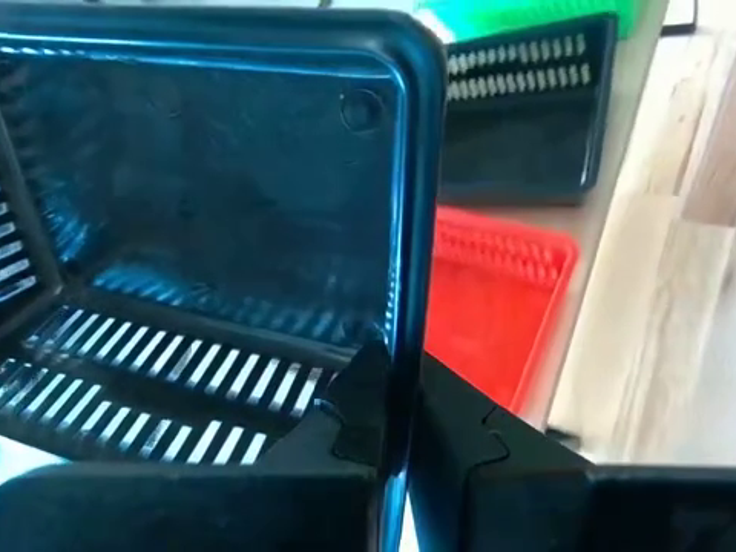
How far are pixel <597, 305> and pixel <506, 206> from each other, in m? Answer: I get 0.159 m.
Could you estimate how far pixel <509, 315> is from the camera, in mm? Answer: Estimated at 319 mm.
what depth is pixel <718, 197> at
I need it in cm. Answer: Approximately 41.3 cm.
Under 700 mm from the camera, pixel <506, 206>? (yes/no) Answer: yes
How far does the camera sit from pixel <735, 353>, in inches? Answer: Maybe 14.7 in.
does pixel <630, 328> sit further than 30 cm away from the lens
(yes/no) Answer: yes
